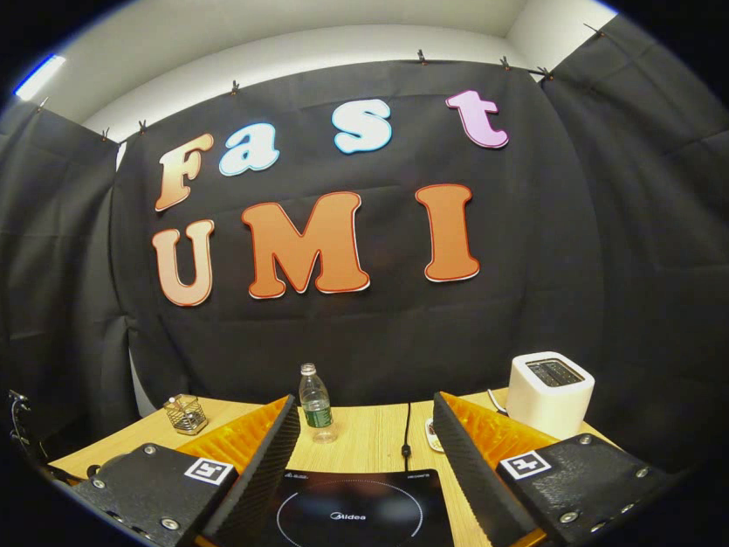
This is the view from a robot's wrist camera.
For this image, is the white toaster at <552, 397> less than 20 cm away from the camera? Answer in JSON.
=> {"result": false}
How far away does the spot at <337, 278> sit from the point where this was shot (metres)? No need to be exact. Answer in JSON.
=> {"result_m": 0.79}
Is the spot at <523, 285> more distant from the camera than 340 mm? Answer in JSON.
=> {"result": true}
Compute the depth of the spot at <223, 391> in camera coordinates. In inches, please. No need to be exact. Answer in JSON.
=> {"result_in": 34}
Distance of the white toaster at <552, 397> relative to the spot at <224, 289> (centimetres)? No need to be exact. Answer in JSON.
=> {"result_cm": 92}
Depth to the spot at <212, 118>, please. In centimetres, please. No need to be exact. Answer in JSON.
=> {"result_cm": 81}
